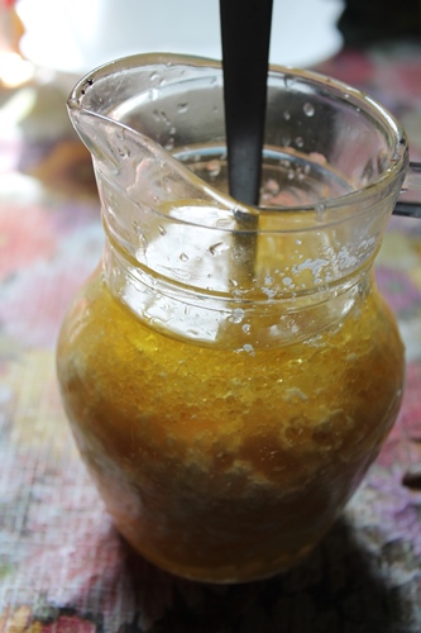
Where along the depth axis is the yellow liquid, counting from the camera?
A) 38.5 cm
B) 17.5 cm

A

From the camera's point of view, is point column 271, row 153 or point column 239, row 475 farther away?
A) point column 271, row 153
B) point column 239, row 475

A

Give me the range from the camera to the glass pitcher.
A) 330.4 cm
B) 38.8 cm
C) 161.8 cm
D) 79.2 cm

B

20 cm — is point column 278, row 225 closer than that to the camera?
A) Yes
B) No

B

Say how far point column 152, row 485 is from the glass pitcher near column 231, row 317.
A) 14.0 cm
B) 30.7 cm
C) 2.9 cm
D) 6.4 cm

D

Give me the depth of point column 152, row 485.
A) 40.2 cm
B) 26.8 cm

A

